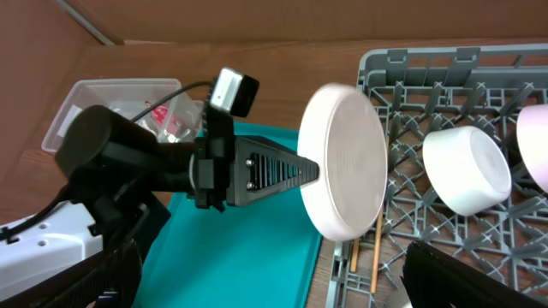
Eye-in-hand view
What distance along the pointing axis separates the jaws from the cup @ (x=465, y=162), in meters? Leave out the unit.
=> 0.222
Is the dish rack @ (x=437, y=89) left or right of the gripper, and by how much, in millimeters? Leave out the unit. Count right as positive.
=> +249
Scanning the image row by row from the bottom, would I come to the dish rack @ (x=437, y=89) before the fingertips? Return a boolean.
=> false
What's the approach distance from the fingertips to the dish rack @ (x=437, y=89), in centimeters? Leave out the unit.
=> 35.1
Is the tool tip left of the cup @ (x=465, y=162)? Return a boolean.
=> true
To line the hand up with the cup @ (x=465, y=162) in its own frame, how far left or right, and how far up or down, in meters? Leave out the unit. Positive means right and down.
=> [+0.228, +0.074]
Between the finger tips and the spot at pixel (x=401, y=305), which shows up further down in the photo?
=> the spot at pixel (x=401, y=305)
